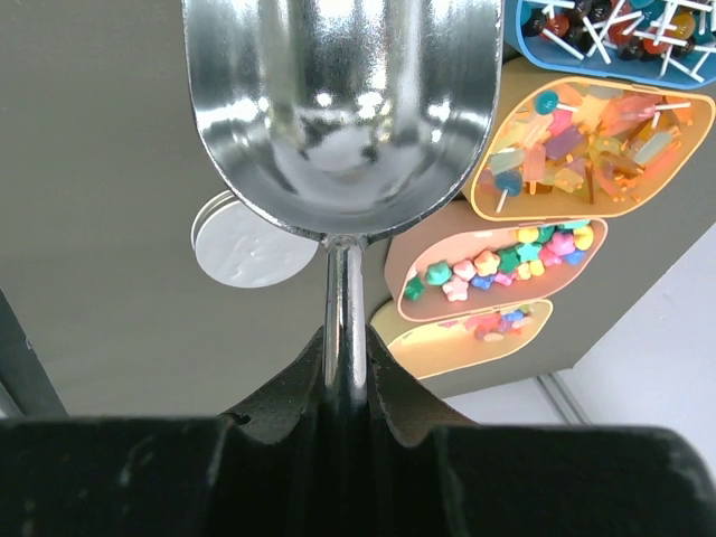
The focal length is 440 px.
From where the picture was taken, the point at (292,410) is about 8.0 centimeters away.
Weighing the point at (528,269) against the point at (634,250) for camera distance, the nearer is the point at (528,269).
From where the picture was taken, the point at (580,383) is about 73.4 centimeters away.
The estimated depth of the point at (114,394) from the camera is 38.7 centimeters.
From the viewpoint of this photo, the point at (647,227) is 47.9 centimeters away.
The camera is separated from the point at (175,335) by 35.4 centimeters.
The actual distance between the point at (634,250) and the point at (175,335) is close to 50.1 centimeters.
